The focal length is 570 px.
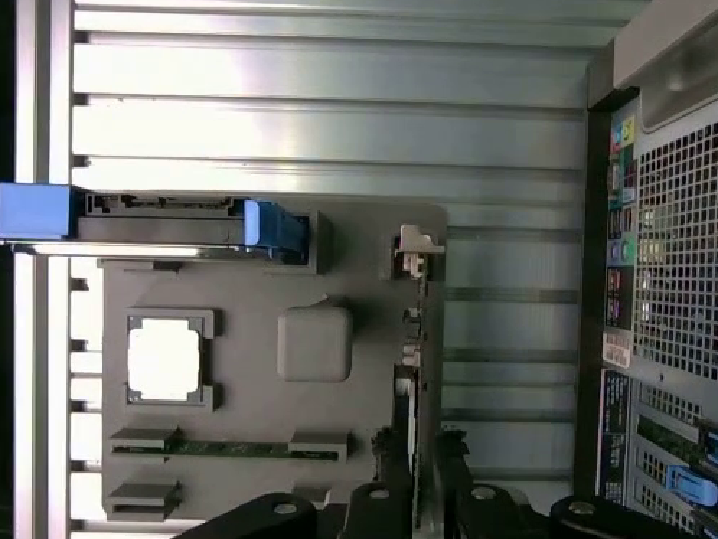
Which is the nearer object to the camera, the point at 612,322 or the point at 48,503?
the point at 612,322

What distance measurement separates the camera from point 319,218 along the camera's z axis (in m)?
0.336

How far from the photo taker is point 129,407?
0.356 meters

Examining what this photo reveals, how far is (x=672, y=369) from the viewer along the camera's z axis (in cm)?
26.4

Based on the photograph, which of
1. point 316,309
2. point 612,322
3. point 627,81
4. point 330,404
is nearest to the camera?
point 316,309

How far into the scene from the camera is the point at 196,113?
37.6cm

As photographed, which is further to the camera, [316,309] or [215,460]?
[215,460]

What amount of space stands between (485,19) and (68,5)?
26.9 cm

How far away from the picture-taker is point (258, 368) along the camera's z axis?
366 mm

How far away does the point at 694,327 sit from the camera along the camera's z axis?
0.251 metres

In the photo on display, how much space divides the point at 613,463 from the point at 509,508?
28.9 cm

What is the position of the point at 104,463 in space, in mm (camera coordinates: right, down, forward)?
(-163, 125, 367)

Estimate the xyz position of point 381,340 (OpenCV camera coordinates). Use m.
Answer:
(0.015, 0.046, 0.364)

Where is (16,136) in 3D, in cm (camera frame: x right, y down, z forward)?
(-22.1, -8.6, 37.9)

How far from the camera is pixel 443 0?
366 mm

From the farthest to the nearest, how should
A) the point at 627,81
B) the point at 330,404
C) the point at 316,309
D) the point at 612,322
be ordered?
the point at 330,404 > the point at 612,322 > the point at 627,81 > the point at 316,309

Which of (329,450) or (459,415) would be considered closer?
(329,450)

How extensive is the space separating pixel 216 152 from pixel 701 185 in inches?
10.99

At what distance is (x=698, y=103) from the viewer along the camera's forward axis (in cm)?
25.2

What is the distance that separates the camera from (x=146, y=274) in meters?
0.368

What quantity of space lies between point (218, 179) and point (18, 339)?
0.550 feet

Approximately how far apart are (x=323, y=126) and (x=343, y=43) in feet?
0.178
